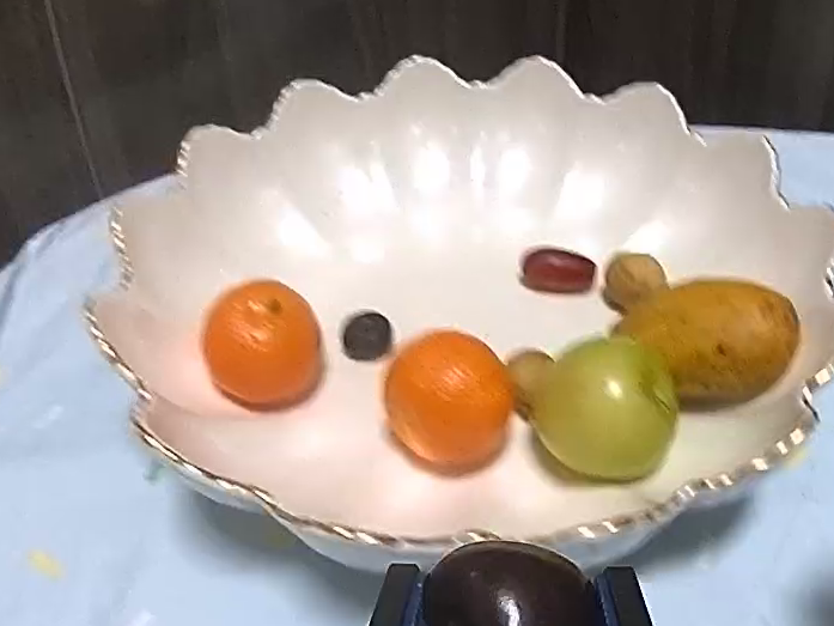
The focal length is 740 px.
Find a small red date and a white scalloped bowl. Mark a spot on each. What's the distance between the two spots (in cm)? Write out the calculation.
Small red date: at (554, 271), depth ≈ 30.9 cm
White scalloped bowl: at (401, 200), depth ≈ 34.6 cm
Difference in the image plane ≈ 8.3 cm
Depth difference = 34.6 - 30.9 = 3.7 cm
Straight-line distance = √(difference in the image plane² + depth difference²) = √(8.3² + 3.7²) = 9.1 cm
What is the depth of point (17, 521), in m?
0.23
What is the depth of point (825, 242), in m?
0.26
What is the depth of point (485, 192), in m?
0.35
